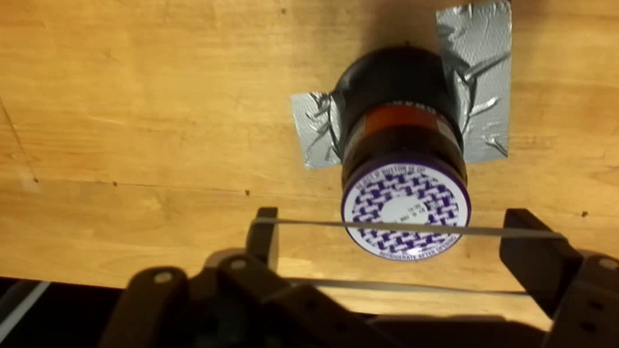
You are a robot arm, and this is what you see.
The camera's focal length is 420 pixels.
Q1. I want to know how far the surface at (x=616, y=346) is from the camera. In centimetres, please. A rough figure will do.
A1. 8 cm.

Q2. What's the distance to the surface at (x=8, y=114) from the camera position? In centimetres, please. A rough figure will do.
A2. 39 cm.

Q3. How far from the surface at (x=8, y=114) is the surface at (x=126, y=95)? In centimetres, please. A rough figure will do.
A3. 13 cm.

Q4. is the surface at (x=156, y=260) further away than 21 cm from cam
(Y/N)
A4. Y.

